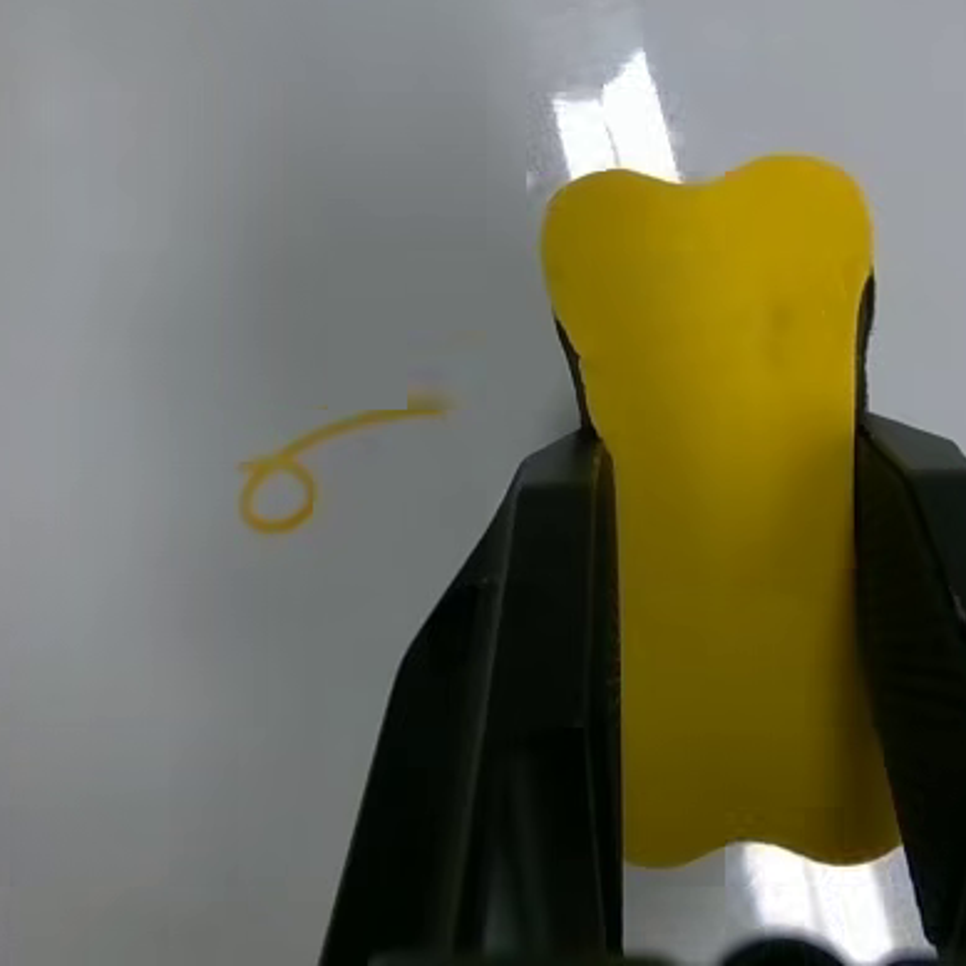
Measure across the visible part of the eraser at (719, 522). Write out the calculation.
True size ~ 6.3 cm
Edge pixels: (705, 183), (734, 843)
Apparent size = sqrt((734 - 705)**2 + (843 - 183)**2) = 661 px
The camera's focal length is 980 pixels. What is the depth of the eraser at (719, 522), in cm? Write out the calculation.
Distance = focal length * true size / apparent size = 980 * 6.3 / 661 = 9.3 cm
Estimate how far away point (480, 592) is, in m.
0.072
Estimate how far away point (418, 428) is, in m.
0.151
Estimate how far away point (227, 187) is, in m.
0.156
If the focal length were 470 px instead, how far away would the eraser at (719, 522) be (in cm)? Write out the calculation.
Distance = focal length * true size / apparent size = 470 * 6.3 / 661 = 4.5 cm
